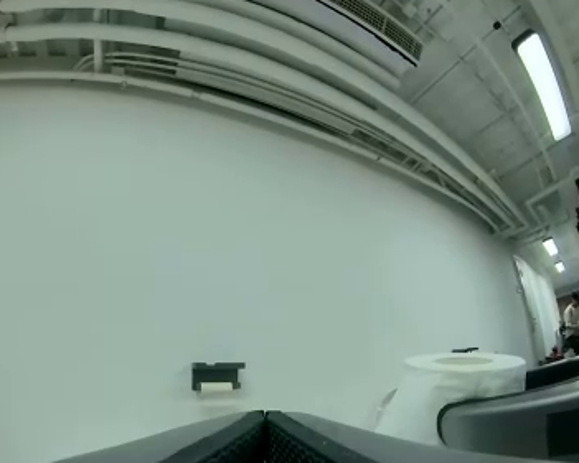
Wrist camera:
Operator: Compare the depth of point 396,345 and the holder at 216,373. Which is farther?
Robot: Point 396,345.
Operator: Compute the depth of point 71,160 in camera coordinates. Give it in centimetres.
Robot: 92.0 centimetres.
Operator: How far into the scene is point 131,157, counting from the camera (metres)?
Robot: 1.074 metres.
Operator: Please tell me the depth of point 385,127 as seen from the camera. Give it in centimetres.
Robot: 175.4 centimetres.
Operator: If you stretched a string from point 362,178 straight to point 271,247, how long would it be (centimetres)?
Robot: 106.4 centimetres.
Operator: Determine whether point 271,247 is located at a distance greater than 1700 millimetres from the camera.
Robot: No.
